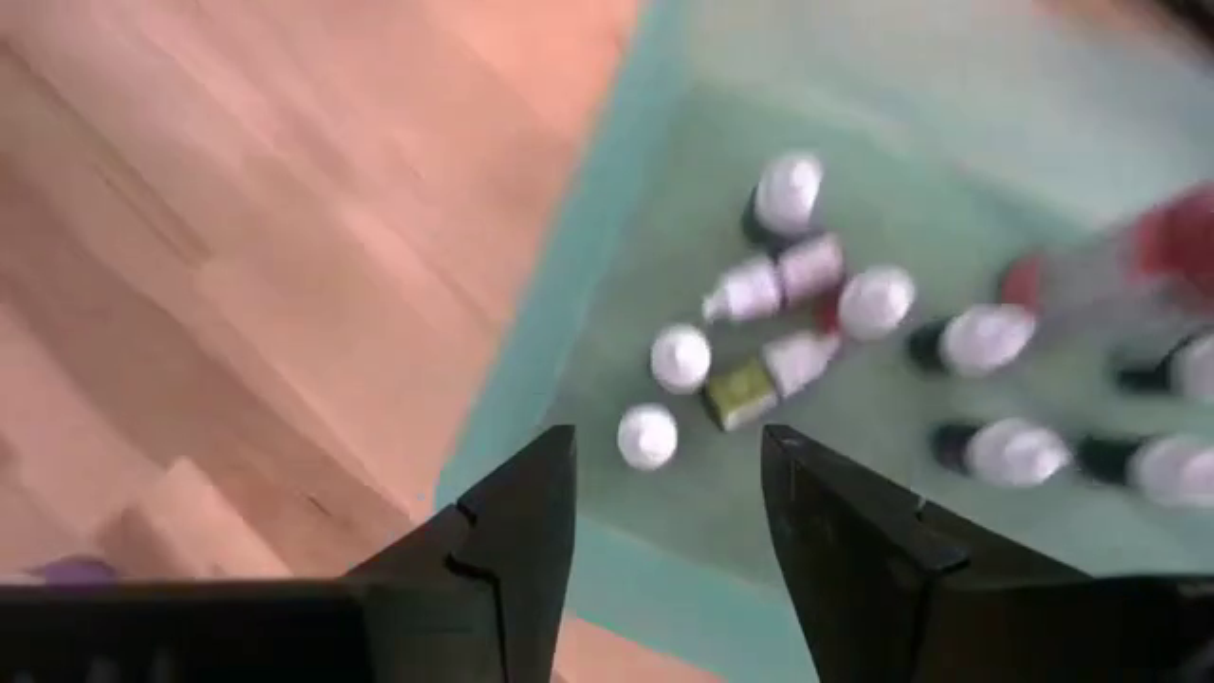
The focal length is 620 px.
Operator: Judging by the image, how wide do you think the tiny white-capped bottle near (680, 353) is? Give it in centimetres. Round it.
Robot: approximately 2 centimetres
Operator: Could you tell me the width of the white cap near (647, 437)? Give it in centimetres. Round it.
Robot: approximately 2 centimetres
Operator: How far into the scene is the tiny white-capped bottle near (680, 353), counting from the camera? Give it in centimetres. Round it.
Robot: approximately 20 centimetres
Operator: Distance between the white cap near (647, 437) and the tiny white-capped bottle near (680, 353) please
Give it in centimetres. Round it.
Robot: approximately 3 centimetres
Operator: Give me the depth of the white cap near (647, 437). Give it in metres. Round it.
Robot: approximately 0.20 metres
